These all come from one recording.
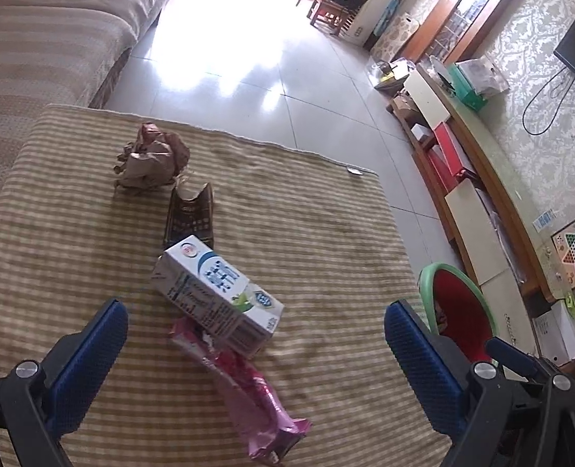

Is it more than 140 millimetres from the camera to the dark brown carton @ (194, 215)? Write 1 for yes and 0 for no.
1
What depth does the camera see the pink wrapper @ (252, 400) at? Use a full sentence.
Looking through the camera, the pink wrapper @ (252, 400) is about 218 millimetres away.
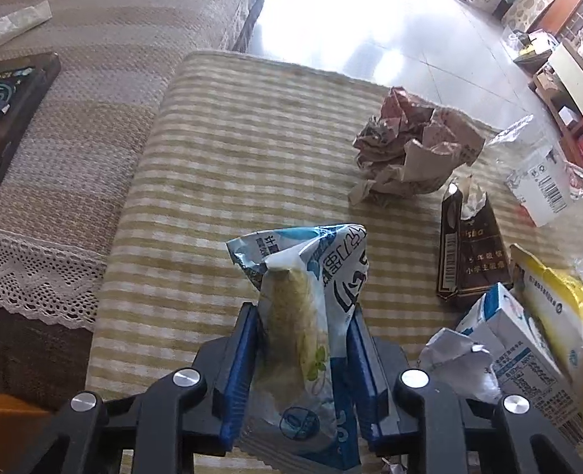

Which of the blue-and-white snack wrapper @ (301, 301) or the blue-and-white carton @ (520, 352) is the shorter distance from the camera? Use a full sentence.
The blue-and-white snack wrapper @ (301, 301) and the blue-and-white carton @ (520, 352) differ in depth, and the closer of them is the blue-and-white snack wrapper.
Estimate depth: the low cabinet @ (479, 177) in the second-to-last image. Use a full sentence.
Relative to the camera, the low cabinet @ (479, 177) in the second-to-last image sits at a depth of 1329 millimetres.
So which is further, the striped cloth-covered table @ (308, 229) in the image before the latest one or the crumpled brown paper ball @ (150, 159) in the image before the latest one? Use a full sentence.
As for the striped cloth-covered table @ (308, 229) in the image before the latest one and the crumpled brown paper ball @ (150, 159) in the image before the latest one, the farther away is the striped cloth-covered table.
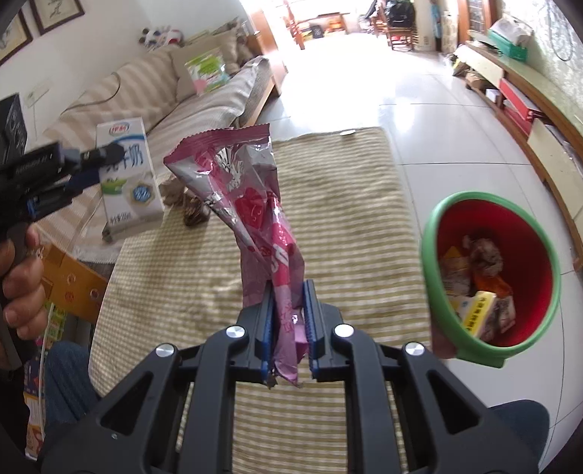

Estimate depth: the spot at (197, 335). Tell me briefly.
The depth of the spot at (197, 335) is 255 millimetres.
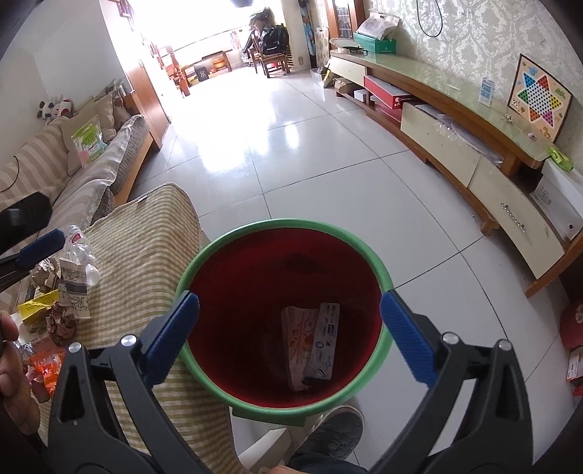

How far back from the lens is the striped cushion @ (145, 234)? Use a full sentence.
The distance from the camera to the striped cushion @ (145, 234) is 298 millimetres.
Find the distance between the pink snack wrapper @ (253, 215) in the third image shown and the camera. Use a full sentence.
The estimated depth of the pink snack wrapper @ (253, 215) in the third image shown from the camera is 117 millimetres.
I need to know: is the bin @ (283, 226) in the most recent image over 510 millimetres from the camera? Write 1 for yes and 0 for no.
0
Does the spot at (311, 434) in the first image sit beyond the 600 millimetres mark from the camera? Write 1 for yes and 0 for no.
0
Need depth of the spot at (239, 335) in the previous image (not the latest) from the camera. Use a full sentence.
From the lens, the spot at (239, 335) in the previous image (not the latest) is about 77 millimetres away.
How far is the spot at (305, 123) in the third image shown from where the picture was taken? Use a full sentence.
The range from the camera to the spot at (305, 123) in the third image shown is 1272 millimetres.
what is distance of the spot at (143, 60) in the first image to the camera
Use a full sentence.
Measured from the camera, the spot at (143, 60) in the first image is 1167 millimetres away.
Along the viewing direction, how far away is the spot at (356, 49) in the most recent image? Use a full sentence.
The range from the camera to the spot at (356, 49) in the most recent image is 1098 millimetres.
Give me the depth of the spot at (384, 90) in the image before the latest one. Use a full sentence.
The distance from the camera to the spot at (384, 90) in the image before the latest one is 1293 millimetres.
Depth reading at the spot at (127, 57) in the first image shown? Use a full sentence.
The distance from the camera to the spot at (127, 57) in the first image shown is 693 millimetres.
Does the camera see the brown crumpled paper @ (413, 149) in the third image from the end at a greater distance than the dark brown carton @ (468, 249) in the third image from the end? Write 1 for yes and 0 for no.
0
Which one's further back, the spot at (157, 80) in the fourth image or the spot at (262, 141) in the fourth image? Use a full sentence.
When the spot at (157, 80) in the fourth image and the spot at (262, 141) in the fourth image are compared by camera distance, the farther is the spot at (157, 80) in the fourth image.
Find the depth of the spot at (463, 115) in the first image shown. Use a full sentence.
The camera is separated from the spot at (463, 115) in the first image shown by 1417 millimetres.
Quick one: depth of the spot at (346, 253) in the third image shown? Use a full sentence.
The camera sees the spot at (346, 253) in the third image shown at a depth of 262 millimetres.
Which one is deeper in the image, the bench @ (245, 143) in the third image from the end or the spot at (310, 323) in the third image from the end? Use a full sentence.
Checking the spot at (310, 323) in the third image from the end against the bench @ (245, 143) in the third image from the end, the farther from the camera turns out to be the bench @ (245, 143) in the third image from the end.
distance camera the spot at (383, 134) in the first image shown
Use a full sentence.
From the lens, the spot at (383, 134) in the first image shown is about 1713 millimetres away.
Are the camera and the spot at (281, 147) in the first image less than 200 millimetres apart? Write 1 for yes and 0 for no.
0
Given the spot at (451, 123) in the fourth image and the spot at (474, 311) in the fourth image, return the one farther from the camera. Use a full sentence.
Between the spot at (451, 123) in the fourth image and the spot at (474, 311) in the fourth image, the greater distance from the camera belongs to the spot at (451, 123) in the fourth image.
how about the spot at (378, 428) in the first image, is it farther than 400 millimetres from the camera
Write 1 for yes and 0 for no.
0
